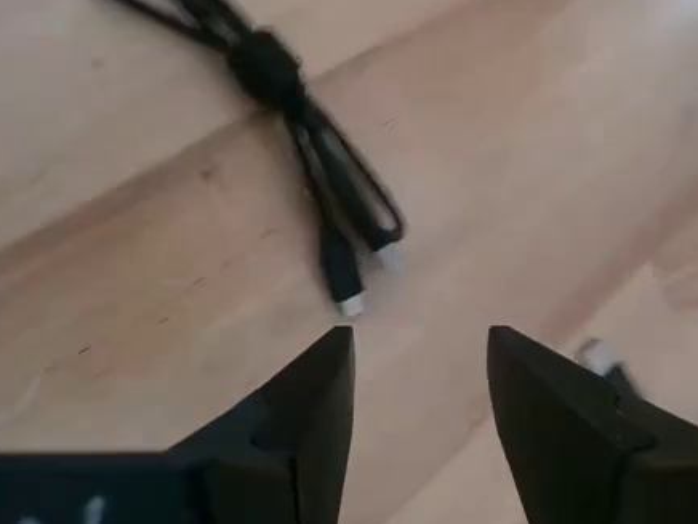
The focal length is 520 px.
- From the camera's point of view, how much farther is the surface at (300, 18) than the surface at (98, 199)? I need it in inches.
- about 0.9 in
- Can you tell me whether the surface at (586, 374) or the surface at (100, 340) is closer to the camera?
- the surface at (586, 374)
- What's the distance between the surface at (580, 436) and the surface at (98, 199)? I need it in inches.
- about 5.2 in
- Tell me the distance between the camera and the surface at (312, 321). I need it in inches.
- about 6.7 in
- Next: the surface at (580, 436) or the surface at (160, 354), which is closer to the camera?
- the surface at (580, 436)
